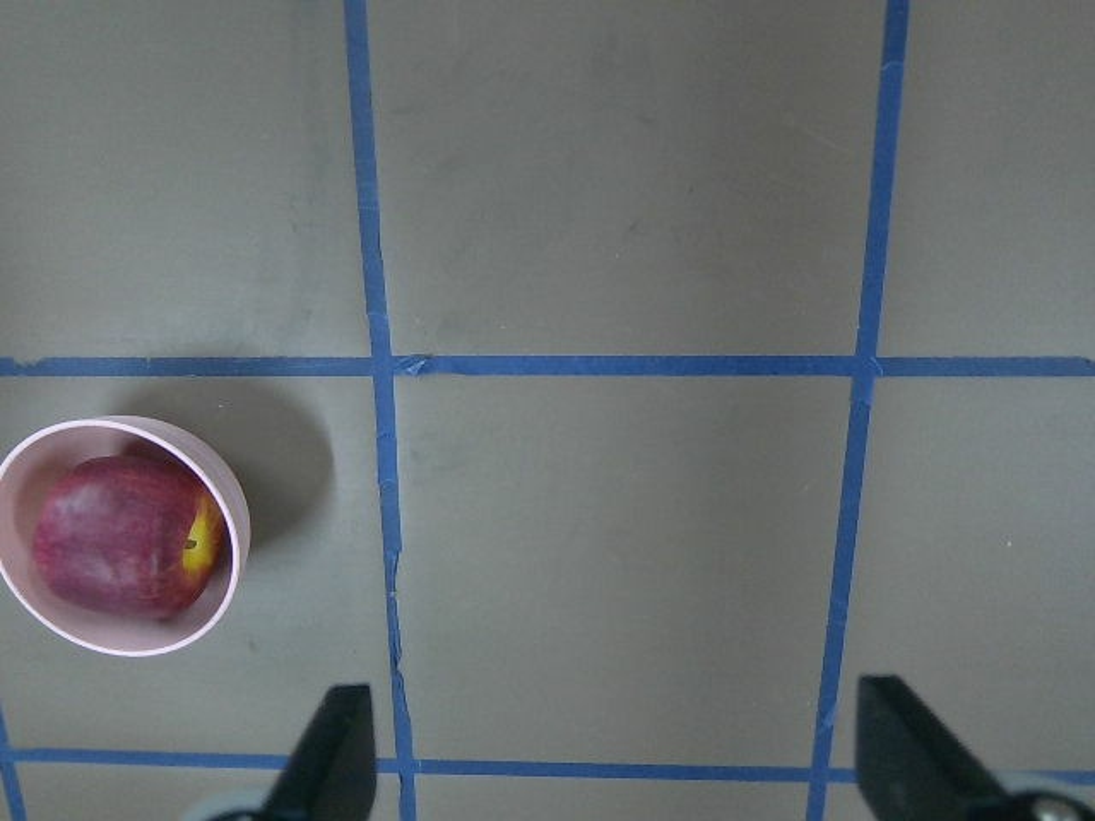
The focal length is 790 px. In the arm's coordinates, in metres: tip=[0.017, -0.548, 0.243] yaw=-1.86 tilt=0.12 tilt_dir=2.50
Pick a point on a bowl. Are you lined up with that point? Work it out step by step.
Bowl: pixel (52, 452)
Spot straight below the gripper: (597, 425)
Gap right in the picture ≈ -0.262 m
Gap up in the picture ≈ -0.002 m
Picture right, in the arm's axes = (cos(yaw), sin(yaw)) = (cos(-1.86), sin(-1.86)) = (-0.285, -0.958)
Picture up, in the arm's axes = (-sin(yaw), cos(yaw)) = (0.958, -0.285)
Move = gap right * picture right + gap up * picture up = -0.262 * (-0.285, -0.958) + (-0.002) * (0.958, -0.285) = (0.073, 0.252) m
Goal = tip + move = (0.017, -0.548) + (0.073, 0.252) = (0.090, -0.296) m
Length of the move = sqrt(0.073^2 + 0.252^2) = 0.262 m
Lined up (within 0.02 m)? 0.262 >= 0.02, so no
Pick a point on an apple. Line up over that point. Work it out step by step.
Apple: pixel (130, 537)
Spot straight below the gripper: (597, 425)
Gap right in the picture ≈ -0.209 m
Gap up in the picture ≈ -0.034 m
Picture right, in the arm's axes = (cos(yaw), sin(yaw)) = (cos(-1.86), sin(-1.86)) = (-0.285, -0.958)
Picture up, in the arm's axes = (-sin(yaw), cos(yaw)) = (0.958, -0.285)
Move = gap right * picture right + gap up * picture up = -0.209 * (-0.285, -0.958) + (-0.034) * (0.958, -0.285) = (0.027, 0.210) m
Goal = tip + move = (0.017, -0.548) + (0.027, 0.210) = (0.044, -0.338) m
Length of the move = sqrt(0.027^2 + 0.210^2) = 0.212 m
Lined up to begin with (within 0.02 m)? 0.212 >= 0.02, so no
